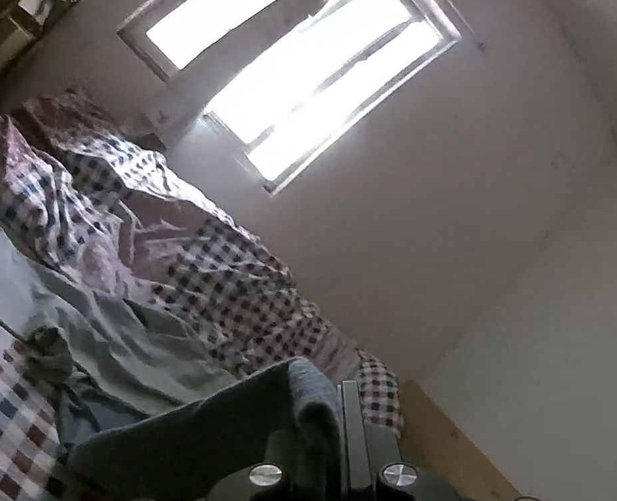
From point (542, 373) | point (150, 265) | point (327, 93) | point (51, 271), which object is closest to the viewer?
point (51, 271)

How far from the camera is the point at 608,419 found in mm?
1072

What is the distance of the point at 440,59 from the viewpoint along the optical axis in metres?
1.676

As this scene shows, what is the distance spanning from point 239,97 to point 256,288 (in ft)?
2.784

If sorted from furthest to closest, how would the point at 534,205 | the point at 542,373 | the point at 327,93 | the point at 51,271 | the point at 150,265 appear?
1. the point at 534,205
2. the point at 327,93
3. the point at 542,373
4. the point at 150,265
5. the point at 51,271

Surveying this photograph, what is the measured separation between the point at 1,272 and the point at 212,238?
0.669m

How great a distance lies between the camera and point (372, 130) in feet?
5.460

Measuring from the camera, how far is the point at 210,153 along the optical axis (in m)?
1.526

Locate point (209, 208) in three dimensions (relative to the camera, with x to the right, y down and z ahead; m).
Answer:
(-0.298, -0.128, 1.217)

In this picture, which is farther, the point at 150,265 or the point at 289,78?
the point at 289,78

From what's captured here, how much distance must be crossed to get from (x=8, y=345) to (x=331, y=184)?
1358mm

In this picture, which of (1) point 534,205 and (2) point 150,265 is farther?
(1) point 534,205

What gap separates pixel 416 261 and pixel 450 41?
107.7cm

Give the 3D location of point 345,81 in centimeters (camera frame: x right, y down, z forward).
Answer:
(15.4, -75.0, 170.6)

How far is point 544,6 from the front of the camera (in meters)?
1.744

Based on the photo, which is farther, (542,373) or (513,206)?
(513,206)

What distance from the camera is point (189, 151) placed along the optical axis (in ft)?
4.923

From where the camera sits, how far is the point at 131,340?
0.775 m

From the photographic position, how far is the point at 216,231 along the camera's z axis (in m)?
1.214

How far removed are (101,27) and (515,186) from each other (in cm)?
202.1

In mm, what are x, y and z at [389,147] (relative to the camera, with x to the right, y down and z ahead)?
(339, -443, 1694)

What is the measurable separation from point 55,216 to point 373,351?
57.71 inches

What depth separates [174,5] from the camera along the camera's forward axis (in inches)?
55.63
